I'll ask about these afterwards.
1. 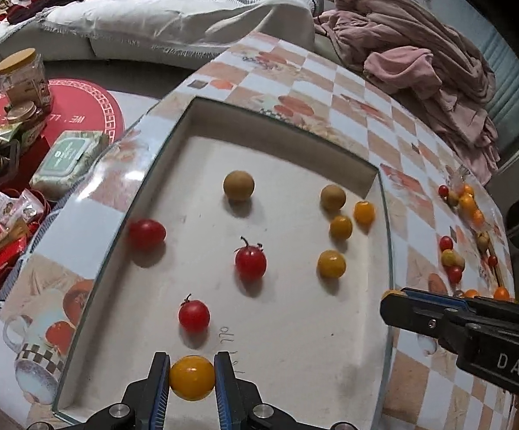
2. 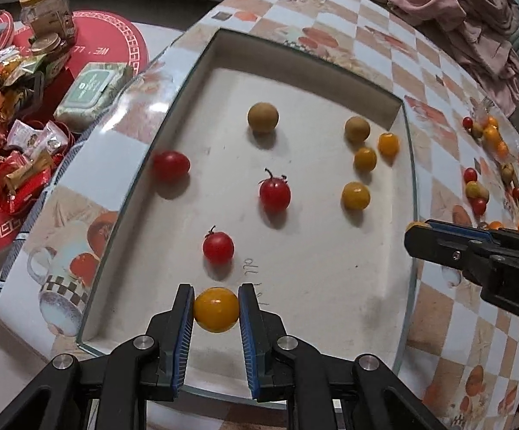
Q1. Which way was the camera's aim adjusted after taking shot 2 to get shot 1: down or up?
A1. Up.

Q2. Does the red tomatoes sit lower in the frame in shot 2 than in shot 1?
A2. No.

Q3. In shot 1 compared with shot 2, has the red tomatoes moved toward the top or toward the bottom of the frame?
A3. Toward the bottom.

